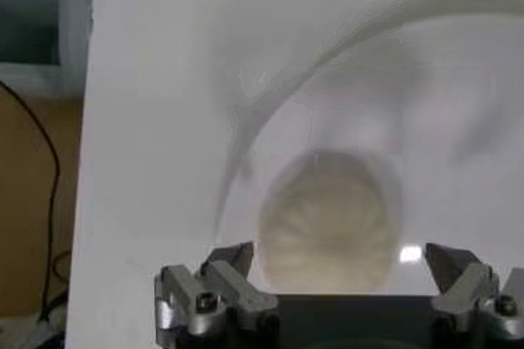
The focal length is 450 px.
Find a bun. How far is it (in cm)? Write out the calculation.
Pixel: (321, 225)
Edge pixels: (258, 221), (399, 221)
Apparent size = 399 − 258 = 141 px
True size ≈ 9.1 cm
Depth = focal length × true size / apparent size = 450 × 9.1 / 141 = 29.0 cm
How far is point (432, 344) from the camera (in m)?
0.140
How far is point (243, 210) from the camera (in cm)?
28.3
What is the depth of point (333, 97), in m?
0.279
